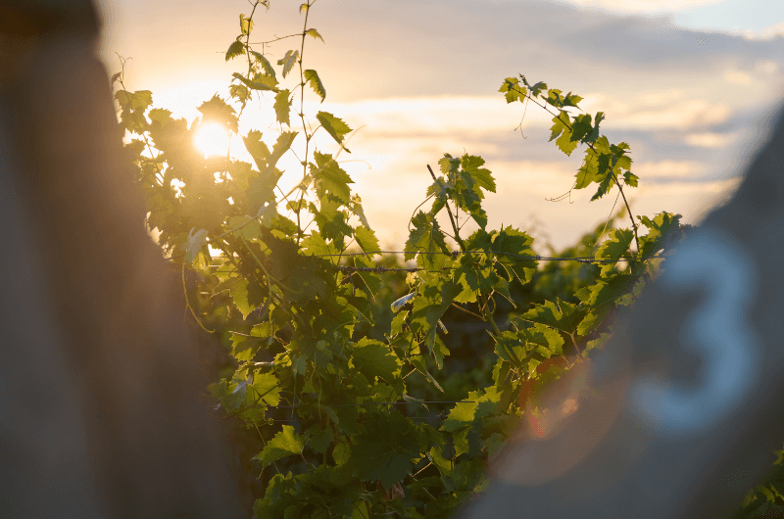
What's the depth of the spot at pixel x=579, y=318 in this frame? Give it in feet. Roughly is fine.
About 5 feet
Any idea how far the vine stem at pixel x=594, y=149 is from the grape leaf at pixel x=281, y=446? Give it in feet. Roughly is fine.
About 3 feet
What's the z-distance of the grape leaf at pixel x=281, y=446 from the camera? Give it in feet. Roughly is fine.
About 5 feet
